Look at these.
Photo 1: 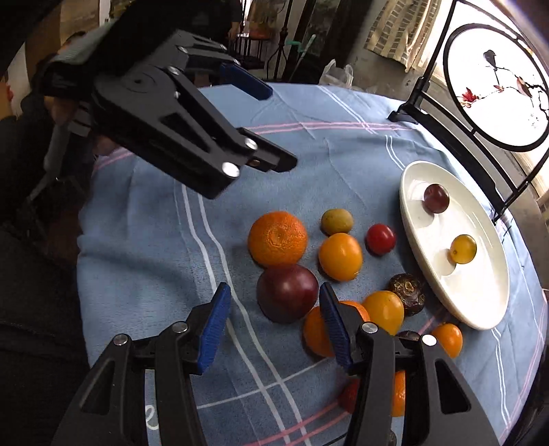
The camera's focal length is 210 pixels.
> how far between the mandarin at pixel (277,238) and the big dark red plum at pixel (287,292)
40 mm
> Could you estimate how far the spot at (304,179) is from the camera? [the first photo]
223 mm
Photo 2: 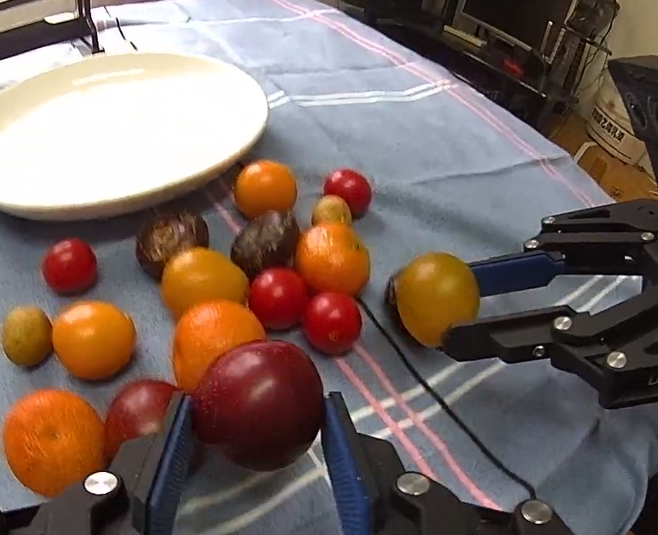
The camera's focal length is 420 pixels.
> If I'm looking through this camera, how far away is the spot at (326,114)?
389 mm
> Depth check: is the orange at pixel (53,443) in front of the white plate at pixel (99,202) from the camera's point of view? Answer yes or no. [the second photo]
yes
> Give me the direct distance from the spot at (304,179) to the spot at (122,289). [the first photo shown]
203 mm
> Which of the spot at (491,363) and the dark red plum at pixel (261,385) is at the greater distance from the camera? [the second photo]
the spot at (491,363)
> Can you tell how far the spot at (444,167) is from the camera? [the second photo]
364 mm
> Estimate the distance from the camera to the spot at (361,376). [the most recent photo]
199 mm
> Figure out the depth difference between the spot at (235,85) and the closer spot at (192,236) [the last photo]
130 mm
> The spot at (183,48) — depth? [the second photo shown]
463 mm
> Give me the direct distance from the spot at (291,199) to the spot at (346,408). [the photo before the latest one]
189 mm
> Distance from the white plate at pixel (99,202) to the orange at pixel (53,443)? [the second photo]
133 mm
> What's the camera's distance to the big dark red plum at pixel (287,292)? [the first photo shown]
123 mm
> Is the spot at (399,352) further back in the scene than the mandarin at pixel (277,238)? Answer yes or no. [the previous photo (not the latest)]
no
